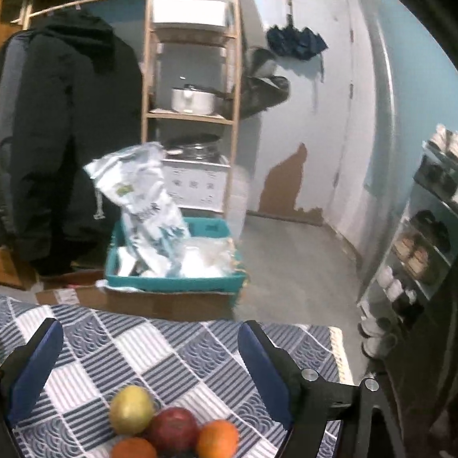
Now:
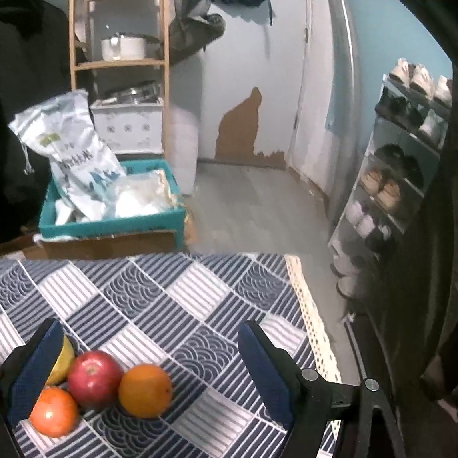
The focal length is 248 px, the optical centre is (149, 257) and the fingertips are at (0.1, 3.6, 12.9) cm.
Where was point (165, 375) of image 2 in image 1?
[236, 429]
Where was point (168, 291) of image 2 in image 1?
[234, 355]
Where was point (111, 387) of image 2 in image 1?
[189, 439]
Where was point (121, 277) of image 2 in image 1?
[194, 340]
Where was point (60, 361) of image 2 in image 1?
[131, 409]
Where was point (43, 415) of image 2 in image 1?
out of view
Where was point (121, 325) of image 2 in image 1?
[192, 383]
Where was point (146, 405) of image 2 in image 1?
[217, 453]
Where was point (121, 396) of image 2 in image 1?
[200, 447]
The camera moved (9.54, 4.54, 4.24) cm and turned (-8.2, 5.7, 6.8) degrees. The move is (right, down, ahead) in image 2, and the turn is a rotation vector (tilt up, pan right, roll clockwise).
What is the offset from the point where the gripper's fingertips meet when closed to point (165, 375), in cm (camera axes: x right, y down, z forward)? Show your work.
Same point in image 1: (236, 429)
Lens distortion: too large to triangulate
Depth by eye: about 25.4 cm
Right of the camera: about 1.7 cm
Down from the camera: about 13.2 cm
From the fingertips = (right, down, depth) - fingertips = (1.7, 13.2, 25.4) - (0.1, 3.6, 12.9) = (1.6, 9.6, 12.5) cm
Between the fingers? no
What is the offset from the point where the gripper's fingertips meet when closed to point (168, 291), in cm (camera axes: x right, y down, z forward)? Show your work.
Same point in image 1: (234, 355)
Lens distortion: too large to triangulate
Depth by eye: about 38.2 cm
Right of the camera = (x - centre x) * depth / focal length = (168 - 149) * 38.2 / 248 = 2.9 cm
Down from the camera = (y - centre y) * depth / focal length = (291 - 257) * 38.2 / 248 = 5.2 cm
From the fingertips = (right, down, depth) - fingertips = (2.9, 5.2, 38.2) - (0.1, 3.6, 12.9) = (2.8, 1.6, 25.3) cm
Between the fingers? no
